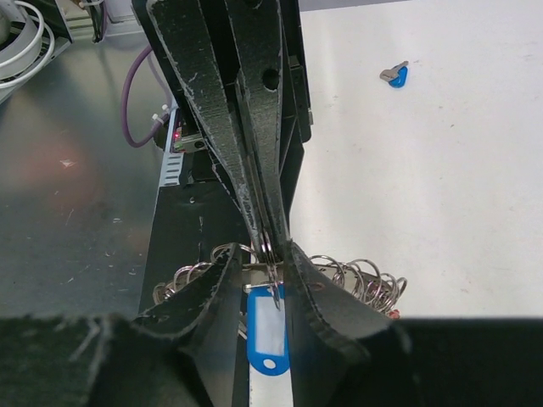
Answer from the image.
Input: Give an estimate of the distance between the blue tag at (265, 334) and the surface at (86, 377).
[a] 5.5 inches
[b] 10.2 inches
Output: [a]
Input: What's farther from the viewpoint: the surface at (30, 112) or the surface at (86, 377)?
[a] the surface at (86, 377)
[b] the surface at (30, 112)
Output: [b]
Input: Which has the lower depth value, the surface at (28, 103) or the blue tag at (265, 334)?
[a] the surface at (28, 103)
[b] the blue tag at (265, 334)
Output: [b]
